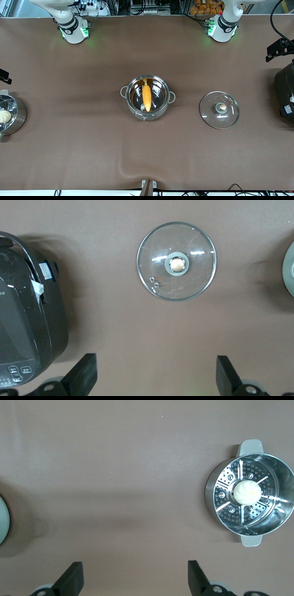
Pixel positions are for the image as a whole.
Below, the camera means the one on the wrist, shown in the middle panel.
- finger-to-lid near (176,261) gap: 0.442 m
